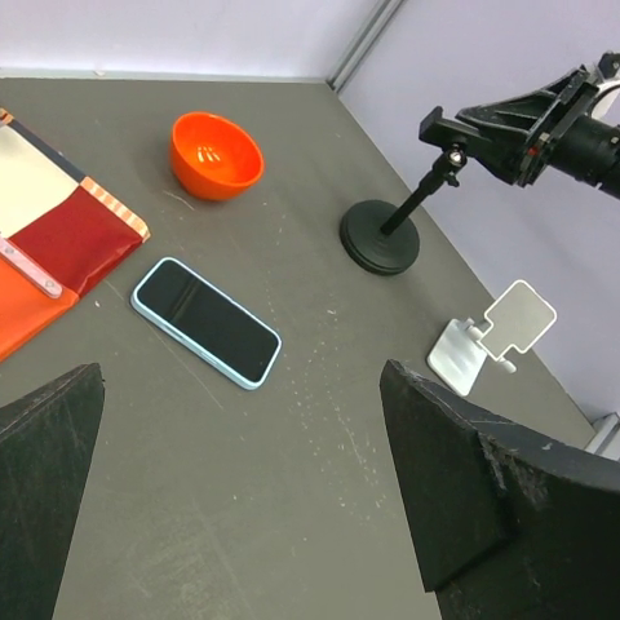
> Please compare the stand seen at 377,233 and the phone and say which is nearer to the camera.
phone
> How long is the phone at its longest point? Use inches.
6.0
